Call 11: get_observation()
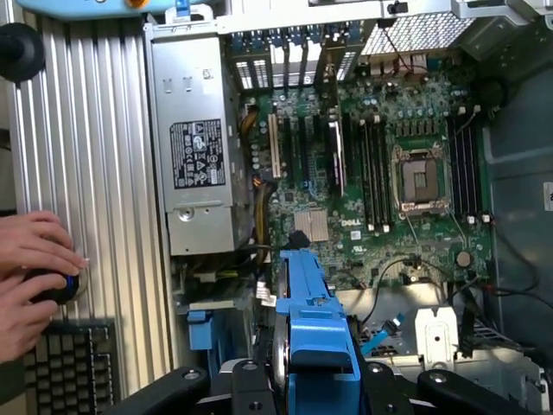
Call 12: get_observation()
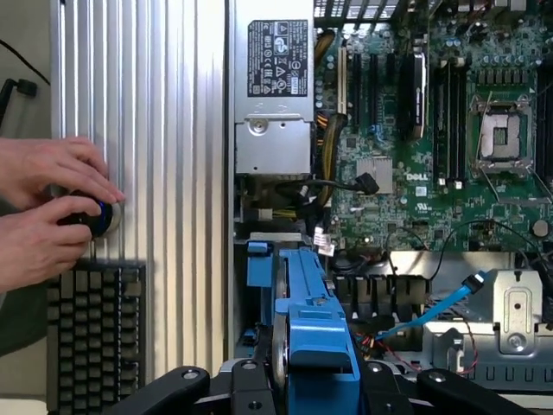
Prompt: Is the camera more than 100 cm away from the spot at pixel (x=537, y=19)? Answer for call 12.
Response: No.

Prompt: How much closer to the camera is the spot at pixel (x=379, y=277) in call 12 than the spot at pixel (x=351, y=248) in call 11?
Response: 10.7 cm.

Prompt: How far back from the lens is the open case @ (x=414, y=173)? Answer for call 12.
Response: 42.6 cm.

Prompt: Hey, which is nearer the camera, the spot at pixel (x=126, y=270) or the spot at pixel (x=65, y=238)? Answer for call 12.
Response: The spot at pixel (x=65, y=238).

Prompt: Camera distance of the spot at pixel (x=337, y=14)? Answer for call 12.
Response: 40.8 cm.

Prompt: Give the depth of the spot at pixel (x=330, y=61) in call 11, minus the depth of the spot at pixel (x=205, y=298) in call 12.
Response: -6.5 cm.

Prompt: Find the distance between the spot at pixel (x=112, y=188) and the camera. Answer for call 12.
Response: 43.7 cm.

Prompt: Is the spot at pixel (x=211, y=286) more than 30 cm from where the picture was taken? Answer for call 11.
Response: Yes.

